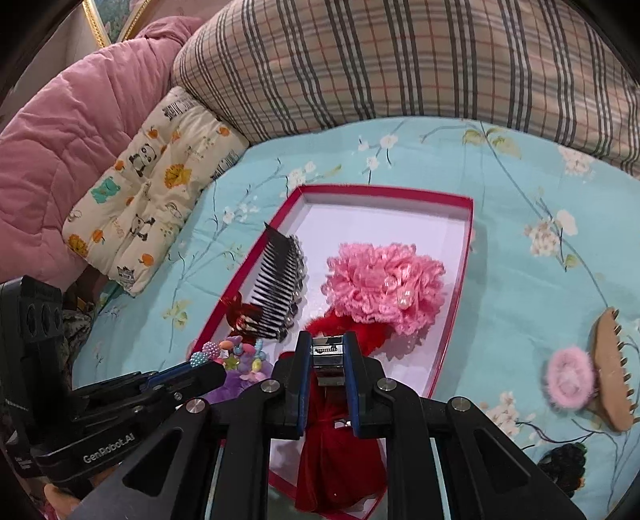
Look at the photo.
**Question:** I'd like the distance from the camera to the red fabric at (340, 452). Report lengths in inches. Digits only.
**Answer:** 5.4

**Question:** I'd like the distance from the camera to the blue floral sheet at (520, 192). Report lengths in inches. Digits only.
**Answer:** 7.5

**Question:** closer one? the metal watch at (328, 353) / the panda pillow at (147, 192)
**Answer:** metal watch

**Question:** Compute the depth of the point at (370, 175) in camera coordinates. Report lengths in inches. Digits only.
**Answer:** 11.1

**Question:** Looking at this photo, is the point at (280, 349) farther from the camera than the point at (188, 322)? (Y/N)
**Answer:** N

